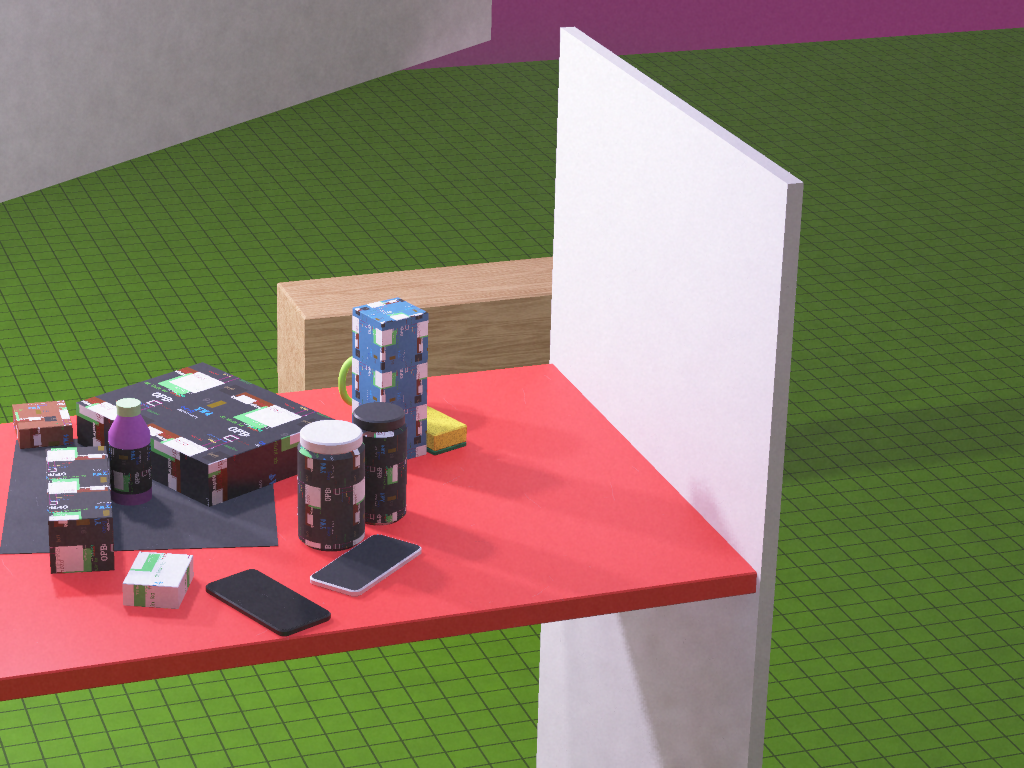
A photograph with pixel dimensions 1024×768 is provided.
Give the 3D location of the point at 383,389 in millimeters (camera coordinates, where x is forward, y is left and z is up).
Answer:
(3288, 165, -7)

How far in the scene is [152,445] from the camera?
325.0 centimetres

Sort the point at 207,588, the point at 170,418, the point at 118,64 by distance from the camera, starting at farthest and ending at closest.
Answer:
the point at 118,64
the point at 170,418
the point at 207,588

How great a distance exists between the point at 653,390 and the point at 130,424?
67.4 cm

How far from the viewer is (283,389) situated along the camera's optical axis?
492.0 cm

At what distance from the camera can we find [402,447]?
3.136 meters

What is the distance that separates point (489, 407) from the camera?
3522mm

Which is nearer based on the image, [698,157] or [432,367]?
[698,157]

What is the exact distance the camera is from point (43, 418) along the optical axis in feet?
11.065

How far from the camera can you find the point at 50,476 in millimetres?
3103

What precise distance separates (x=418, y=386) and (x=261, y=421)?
0.207 metres

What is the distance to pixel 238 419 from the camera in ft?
10.856

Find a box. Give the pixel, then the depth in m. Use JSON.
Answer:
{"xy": [392, 363], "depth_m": 3.283}

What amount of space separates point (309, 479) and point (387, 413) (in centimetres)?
13.9

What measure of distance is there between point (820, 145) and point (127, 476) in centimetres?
447.4

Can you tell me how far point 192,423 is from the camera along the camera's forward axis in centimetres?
329.3

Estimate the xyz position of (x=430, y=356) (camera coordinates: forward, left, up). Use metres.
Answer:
(4.824, 0.153, 0.052)

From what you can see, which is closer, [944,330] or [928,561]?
[928,561]
